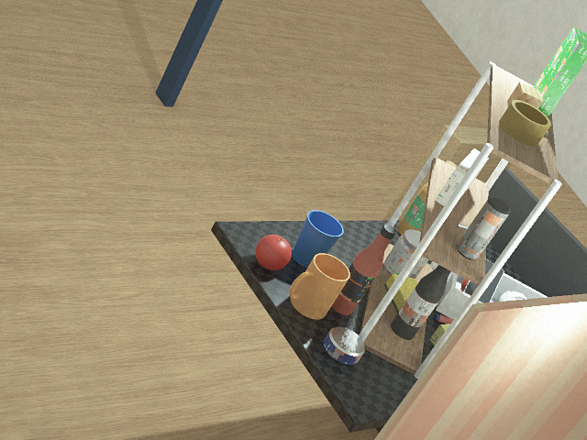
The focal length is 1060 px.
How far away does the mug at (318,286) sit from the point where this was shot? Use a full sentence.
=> From the viewpoint of this photo, the mug at (318,286) is 224 centimetres away.
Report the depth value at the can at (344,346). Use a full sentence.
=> The camera is separated from the can at (344,346) by 219 centimetres.
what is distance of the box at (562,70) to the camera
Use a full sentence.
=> From the lens, the box at (562,70) is about 223 centimetres away.
